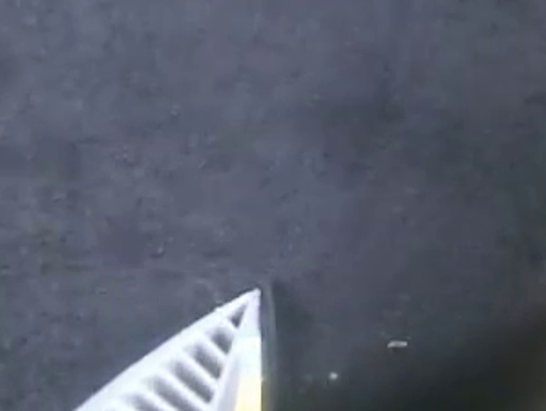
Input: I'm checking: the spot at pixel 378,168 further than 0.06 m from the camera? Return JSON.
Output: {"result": true}
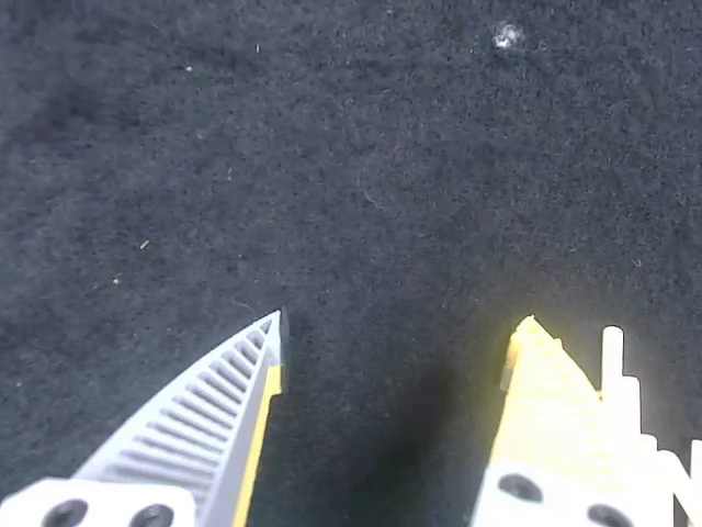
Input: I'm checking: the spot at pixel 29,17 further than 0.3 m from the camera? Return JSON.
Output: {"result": false}
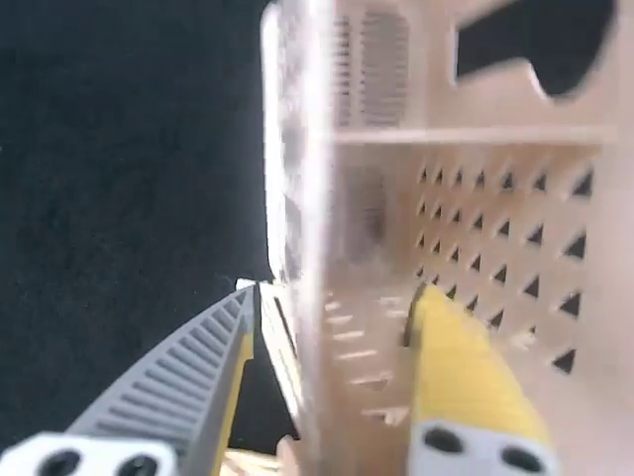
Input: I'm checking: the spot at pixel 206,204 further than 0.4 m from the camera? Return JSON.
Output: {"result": false}
